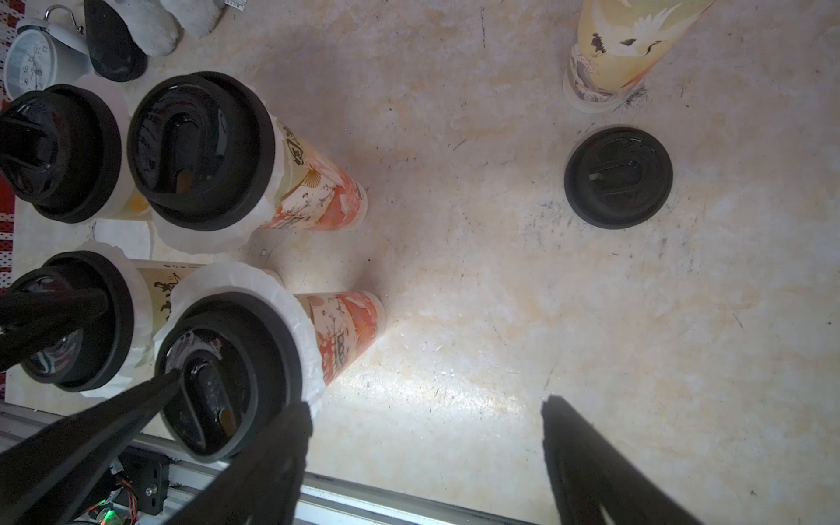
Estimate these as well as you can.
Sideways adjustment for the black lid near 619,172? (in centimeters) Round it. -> Around 18 cm right.
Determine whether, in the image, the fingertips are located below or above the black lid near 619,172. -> The fingertips appear below the black lid near 619,172 in the image.
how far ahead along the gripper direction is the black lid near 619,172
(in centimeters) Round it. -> 21 cm in the pointing direction.
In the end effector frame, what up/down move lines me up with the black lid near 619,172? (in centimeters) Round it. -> Nudge it 3 cm up.
